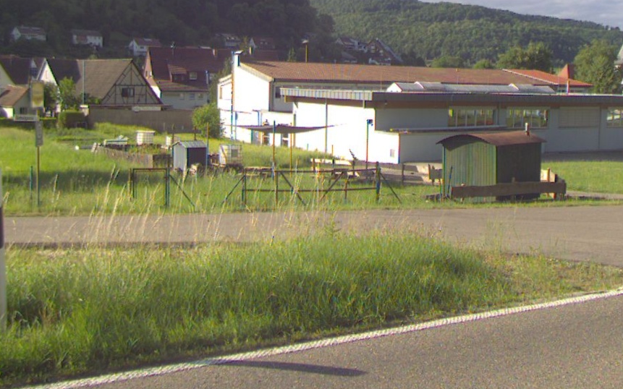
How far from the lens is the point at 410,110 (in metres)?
53.7

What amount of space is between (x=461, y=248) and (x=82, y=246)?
19.9 ft

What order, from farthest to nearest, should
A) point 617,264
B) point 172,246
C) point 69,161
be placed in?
point 69,161, point 172,246, point 617,264

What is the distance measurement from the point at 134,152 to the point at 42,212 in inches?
1042

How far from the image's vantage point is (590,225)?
11.7 meters

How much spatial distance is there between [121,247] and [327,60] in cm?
6732

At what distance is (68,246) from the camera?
11.6m

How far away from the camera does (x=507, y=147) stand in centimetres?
2106

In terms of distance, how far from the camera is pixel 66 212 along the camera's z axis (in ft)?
50.1

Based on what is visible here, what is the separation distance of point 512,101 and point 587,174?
2668cm

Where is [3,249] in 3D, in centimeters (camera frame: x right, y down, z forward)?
(-505, 84, 1164)

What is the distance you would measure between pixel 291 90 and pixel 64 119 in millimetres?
30260

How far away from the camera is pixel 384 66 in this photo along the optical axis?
7728cm

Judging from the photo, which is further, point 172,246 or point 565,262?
point 172,246

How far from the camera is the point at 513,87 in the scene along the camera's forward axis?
57.0 metres

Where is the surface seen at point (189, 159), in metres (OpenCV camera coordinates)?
(-6.13, -1.70, 35.46)

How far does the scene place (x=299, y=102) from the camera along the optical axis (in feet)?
201

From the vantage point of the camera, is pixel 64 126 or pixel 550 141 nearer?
pixel 550 141

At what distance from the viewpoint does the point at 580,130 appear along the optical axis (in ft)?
207

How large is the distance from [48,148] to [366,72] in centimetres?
3677

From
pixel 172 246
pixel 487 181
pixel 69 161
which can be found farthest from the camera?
pixel 69 161

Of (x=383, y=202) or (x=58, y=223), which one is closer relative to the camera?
(x=58, y=223)

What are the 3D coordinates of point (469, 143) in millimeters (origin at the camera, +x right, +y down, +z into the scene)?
(4548, -1437, 20608)
